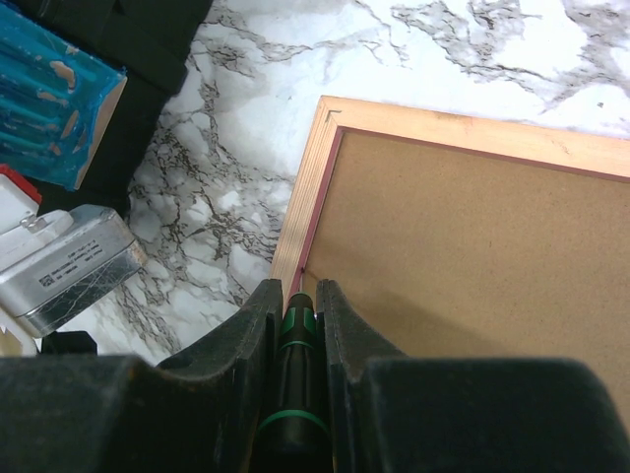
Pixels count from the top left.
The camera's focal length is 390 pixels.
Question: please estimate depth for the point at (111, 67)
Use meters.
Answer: It's 0.191 meters away.

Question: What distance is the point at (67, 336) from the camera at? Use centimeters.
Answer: Around 16.7 centimeters.

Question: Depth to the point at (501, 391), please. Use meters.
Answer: Around 0.032 meters.

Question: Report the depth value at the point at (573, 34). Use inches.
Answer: It's about 7.2 inches away.

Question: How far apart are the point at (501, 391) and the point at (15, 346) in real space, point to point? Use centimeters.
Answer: Best guess: 13.4 centimeters.

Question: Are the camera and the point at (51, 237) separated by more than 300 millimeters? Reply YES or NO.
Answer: NO

